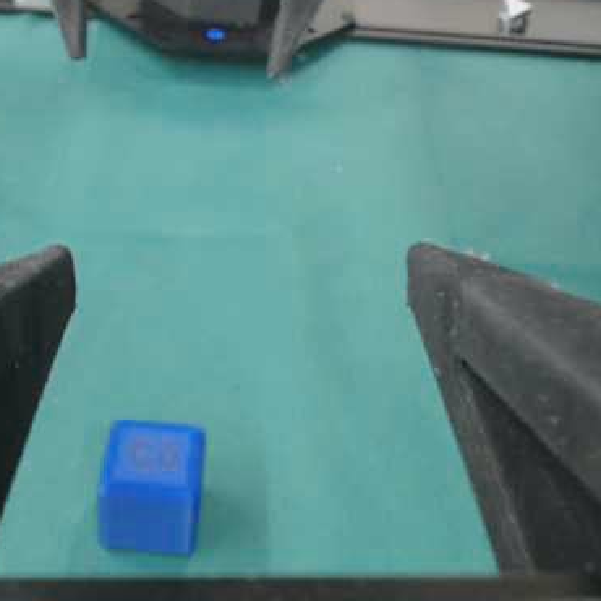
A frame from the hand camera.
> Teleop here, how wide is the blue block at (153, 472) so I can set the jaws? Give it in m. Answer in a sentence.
The estimated width of the blue block at (153, 472) is 0.038 meters.
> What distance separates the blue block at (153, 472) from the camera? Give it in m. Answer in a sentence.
The depth of the blue block at (153, 472) is 0.409 meters.
